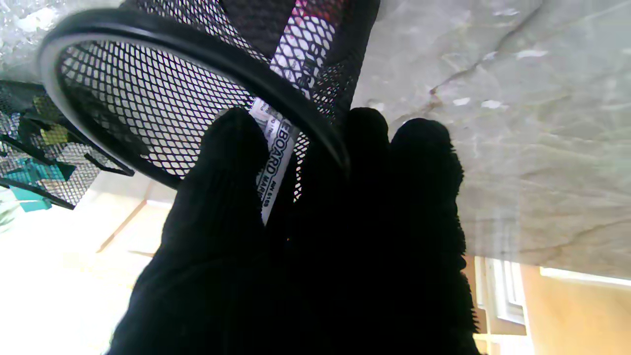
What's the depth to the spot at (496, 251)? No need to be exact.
33 cm

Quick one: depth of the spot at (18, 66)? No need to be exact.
25 cm

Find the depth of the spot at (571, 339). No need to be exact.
28 cm

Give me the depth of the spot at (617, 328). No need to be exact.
28 cm

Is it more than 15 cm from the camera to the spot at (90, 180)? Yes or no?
yes

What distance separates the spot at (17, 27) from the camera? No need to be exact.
20 cm

